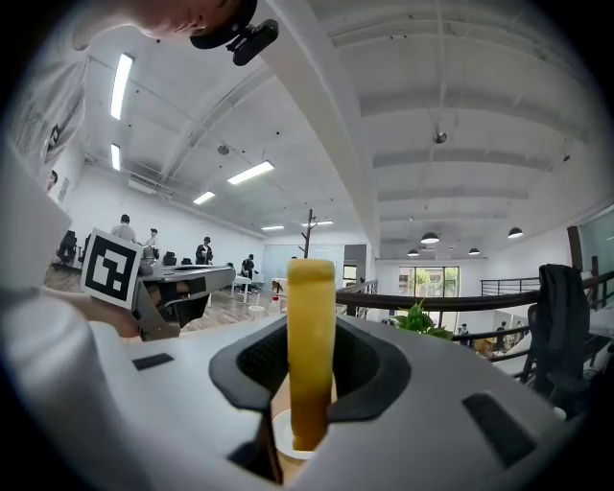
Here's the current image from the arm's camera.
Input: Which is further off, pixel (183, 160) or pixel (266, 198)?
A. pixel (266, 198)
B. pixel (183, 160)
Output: A
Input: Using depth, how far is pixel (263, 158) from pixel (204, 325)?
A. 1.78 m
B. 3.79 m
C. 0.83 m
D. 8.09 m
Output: B
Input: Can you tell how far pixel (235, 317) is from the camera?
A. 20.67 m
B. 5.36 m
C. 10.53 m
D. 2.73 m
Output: D
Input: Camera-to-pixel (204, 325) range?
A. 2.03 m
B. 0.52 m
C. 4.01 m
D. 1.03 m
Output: A
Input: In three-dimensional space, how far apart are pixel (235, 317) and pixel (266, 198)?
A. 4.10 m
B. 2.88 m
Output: A
